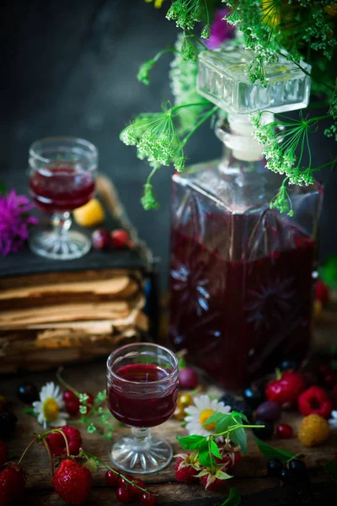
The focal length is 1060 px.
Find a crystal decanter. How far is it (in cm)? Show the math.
Location: (243, 234)
Endpoints: (238, 388), (248, 51)
Span in pixels = sqrt((248 - 238)^2 + (388 - 51)^2) = 337 px
Actual span: about 21.8 cm
Distance = focal length * actual span / span in pixels = 1060 * 21.8 / 337 = 68.6 cm
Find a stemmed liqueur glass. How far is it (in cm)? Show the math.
Location: (142, 403)
Endpoints: (141, 472), (142, 344)
Span in pixels = sqrt((142 - 141)^2 + (472 - 344)^2) = 128 px
Actual span: about 7.8 cm
Distance = focal length * actual span / span in pixels = 1060 * 7.8 / 128 = 64.6 cm
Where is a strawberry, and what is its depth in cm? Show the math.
Location: (72, 481)
Endpoints: (65, 459), (79, 503)
Span in pixels = sqrt((79 - 65)^2 + (503 - 459)^2) = 46 px
Actual span: about 2.7 cm
Distance = focal length * actual span / span in pixels = 1060 * 2.7 / 46 = 62.2 cm
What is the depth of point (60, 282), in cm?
72.5
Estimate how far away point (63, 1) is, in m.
0.803
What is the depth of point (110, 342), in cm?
71.9
